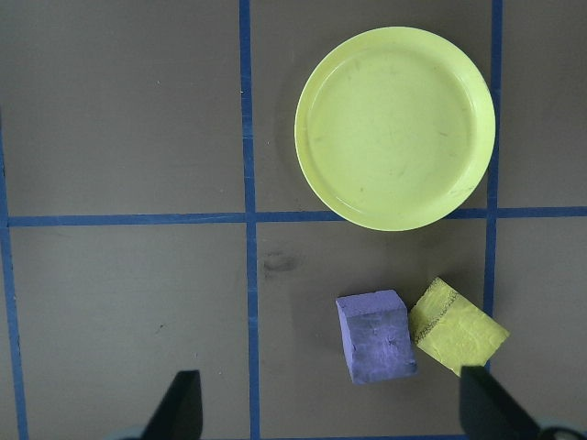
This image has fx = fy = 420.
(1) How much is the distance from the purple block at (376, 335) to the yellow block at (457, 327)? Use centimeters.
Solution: Roughly 7.1cm
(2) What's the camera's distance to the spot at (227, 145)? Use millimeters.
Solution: Roughly 407mm
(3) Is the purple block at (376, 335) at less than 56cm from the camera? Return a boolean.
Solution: True
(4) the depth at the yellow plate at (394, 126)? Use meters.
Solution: Roughly 0.404m
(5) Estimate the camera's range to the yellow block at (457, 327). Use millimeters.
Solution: Roughly 369mm
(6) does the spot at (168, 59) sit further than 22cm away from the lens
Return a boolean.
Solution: True
